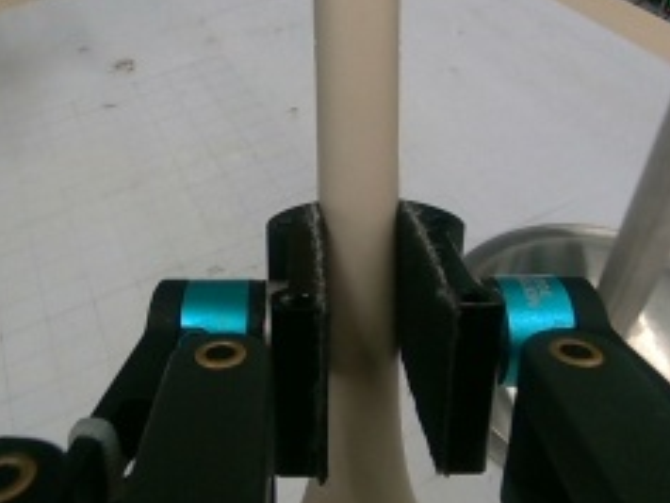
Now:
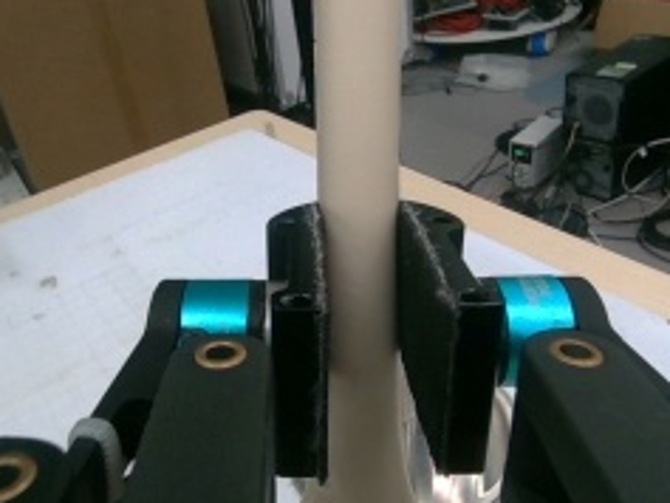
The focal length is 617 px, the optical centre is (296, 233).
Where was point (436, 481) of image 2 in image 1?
hidden
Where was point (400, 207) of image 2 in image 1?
on the gripper
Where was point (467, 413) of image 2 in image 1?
on the gripper
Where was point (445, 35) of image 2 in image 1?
out of view
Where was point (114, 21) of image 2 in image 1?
out of view
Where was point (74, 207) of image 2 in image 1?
out of view
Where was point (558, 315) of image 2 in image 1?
on the gripper
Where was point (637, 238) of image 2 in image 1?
out of view
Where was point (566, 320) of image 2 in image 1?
on the gripper
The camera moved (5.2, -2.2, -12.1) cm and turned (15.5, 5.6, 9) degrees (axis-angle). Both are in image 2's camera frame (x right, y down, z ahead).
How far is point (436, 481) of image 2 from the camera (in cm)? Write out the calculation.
Match in image 1: hidden, so can't triangulate
Depth ~ 34.5 cm
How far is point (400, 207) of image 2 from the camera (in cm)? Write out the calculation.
Match in image 1: it moves with the camera, so can't triangulate
Depth ~ 11.3 cm
